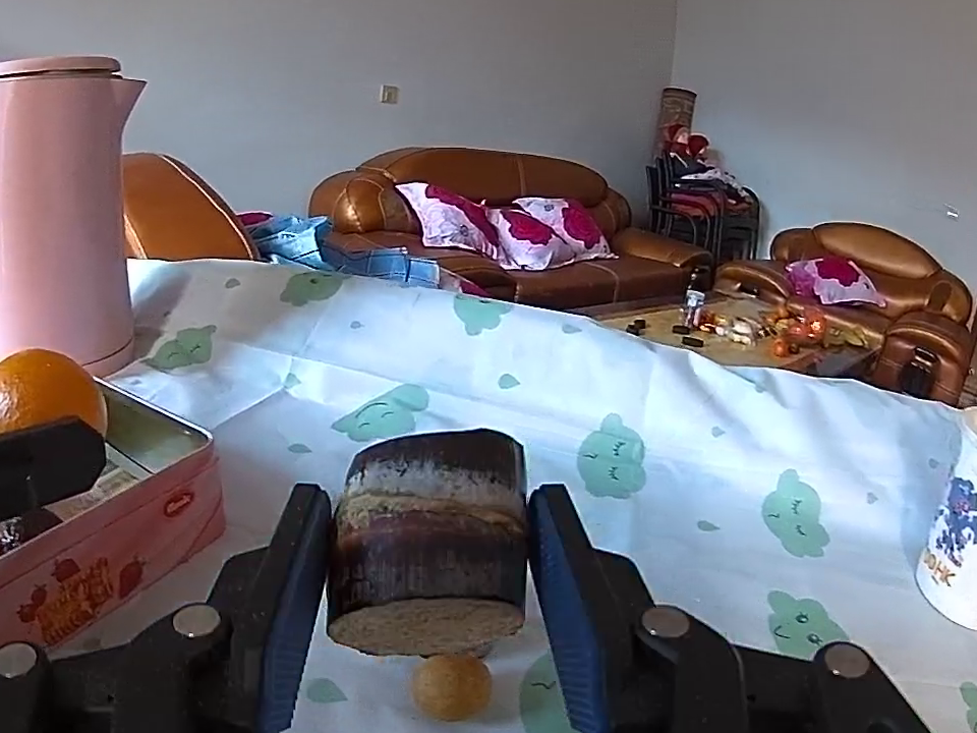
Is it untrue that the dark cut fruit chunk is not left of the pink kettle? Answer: No
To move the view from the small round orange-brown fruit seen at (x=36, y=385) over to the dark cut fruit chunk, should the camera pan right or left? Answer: Right
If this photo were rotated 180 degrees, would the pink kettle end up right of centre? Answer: Yes
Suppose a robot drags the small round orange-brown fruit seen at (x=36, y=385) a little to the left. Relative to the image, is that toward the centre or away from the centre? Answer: Away from the centre
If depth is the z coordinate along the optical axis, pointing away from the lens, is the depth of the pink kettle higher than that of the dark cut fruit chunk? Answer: Yes
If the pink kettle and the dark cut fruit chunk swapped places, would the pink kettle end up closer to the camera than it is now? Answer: Yes
